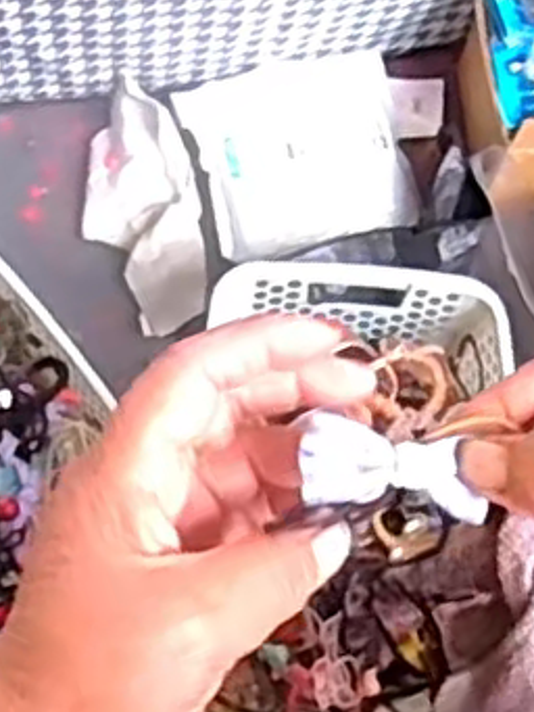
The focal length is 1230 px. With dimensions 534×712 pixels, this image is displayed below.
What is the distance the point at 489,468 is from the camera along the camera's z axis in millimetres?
326

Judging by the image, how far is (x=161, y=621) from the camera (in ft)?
0.94

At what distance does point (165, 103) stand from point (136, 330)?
0.18 metres

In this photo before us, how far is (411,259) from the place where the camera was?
0.84m

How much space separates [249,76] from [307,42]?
0.05 m

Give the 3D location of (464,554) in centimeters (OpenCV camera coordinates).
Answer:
(5.5, 5.6, 34.9)

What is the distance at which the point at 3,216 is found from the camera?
0.90 meters

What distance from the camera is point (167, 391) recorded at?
0.31m

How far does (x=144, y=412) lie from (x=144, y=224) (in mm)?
601

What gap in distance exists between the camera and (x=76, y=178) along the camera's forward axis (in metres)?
0.92

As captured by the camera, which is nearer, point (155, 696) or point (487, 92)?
point (155, 696)

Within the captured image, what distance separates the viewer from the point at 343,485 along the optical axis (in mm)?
320

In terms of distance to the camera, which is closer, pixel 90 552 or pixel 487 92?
pixel 90 552

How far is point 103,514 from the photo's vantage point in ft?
0.97

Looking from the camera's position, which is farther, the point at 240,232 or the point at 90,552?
the point at 240,232

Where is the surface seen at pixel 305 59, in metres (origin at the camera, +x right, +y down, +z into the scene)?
(0.030, -0.228, 0.936)

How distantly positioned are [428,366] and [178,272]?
7.48 inches

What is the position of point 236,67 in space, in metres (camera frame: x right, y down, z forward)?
(-0.023, -0.221, 0.931)

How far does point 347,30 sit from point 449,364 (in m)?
0.27

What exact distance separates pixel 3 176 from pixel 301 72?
0.789ft

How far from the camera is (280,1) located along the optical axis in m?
0.83
